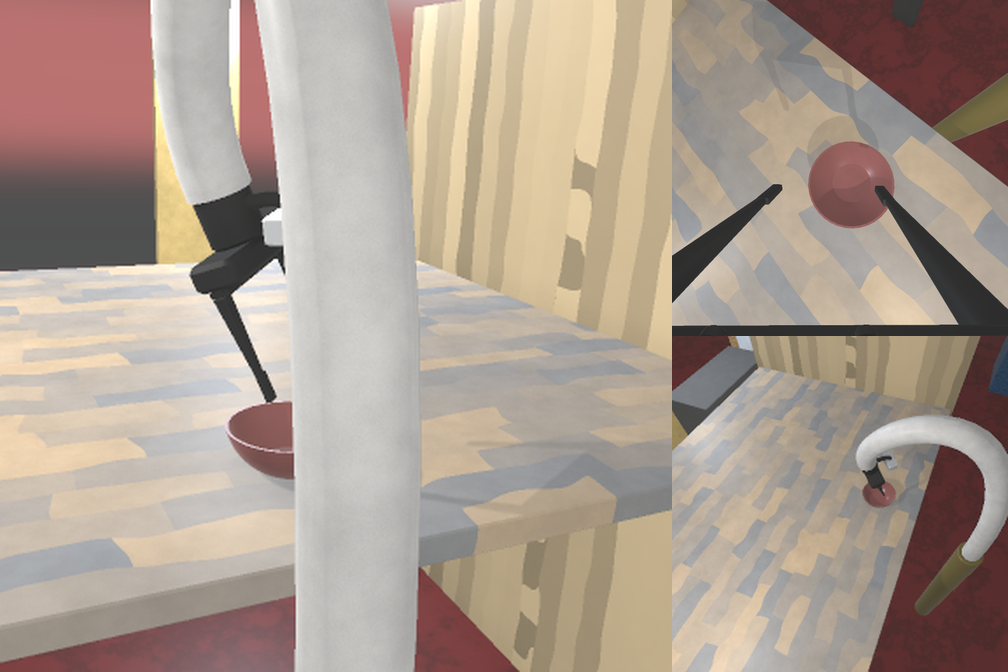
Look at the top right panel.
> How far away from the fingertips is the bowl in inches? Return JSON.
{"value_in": 3.7}
